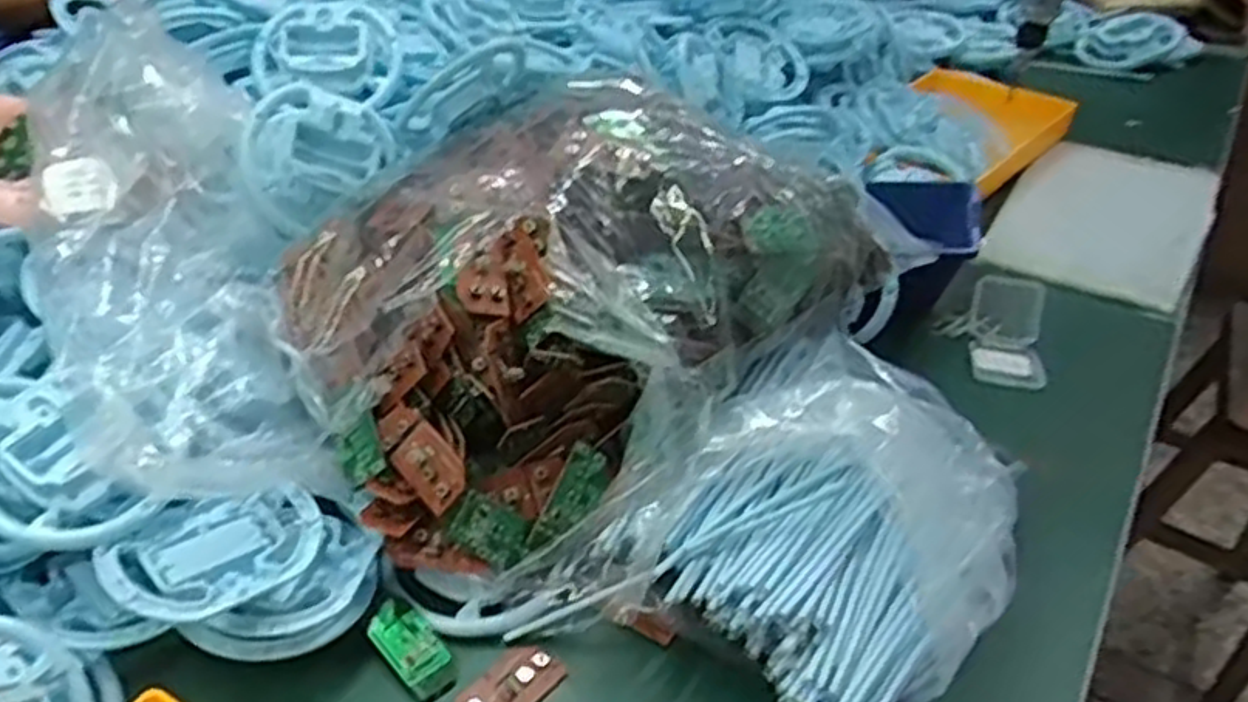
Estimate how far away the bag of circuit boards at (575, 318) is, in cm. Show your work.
Edge pixels: (363, 521), (842, 181)
Physical size ≈ 35.4 cm
Apparent size = √((842 − 363)² + (521 − 181)²) = 587 px
Focal length ≈ 940 px
Depth = focal length × physical size ÷ apparent size = 940 × 35.4 ÷ 587 = 56.7 cm
